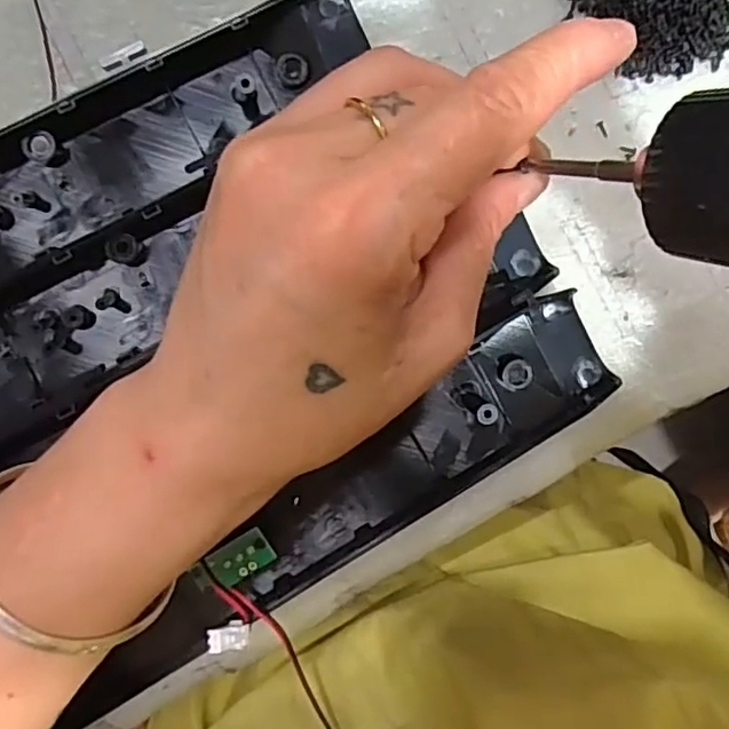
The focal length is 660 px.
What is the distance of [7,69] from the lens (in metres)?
0.265

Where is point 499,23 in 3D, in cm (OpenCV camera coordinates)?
(6.0, -15.1, 28.2)

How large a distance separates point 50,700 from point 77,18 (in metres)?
0.251

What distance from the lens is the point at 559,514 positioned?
0.347 metres

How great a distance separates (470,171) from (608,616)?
22.1 cm

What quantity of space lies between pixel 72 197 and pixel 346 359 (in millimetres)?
183

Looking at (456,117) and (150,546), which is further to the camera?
(150,546)

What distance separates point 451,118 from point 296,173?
0.031 meters

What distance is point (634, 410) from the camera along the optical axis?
0.284 metres

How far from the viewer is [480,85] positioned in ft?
0.412

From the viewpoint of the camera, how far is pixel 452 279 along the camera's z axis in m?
0.159

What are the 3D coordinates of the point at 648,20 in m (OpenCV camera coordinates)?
(0.123, -0.149, 0.273)

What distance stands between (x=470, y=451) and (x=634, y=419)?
0.242 ft

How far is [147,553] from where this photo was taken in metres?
0.163

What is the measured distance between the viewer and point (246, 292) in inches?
5.28

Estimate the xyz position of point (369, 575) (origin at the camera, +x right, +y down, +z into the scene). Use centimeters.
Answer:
(0.2, 8.7, 28.2)

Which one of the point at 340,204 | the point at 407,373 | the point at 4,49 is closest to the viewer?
the point at 340,204

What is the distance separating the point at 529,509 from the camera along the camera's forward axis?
345 millimetres

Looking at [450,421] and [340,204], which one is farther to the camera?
[450,421]

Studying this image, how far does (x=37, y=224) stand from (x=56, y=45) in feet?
0.255

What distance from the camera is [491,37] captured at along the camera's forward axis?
0.282 metres

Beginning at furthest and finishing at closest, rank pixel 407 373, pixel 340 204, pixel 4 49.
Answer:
pixel 4 49, pixel 407 373, pixel 340 204

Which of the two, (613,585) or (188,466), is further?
(613,585)
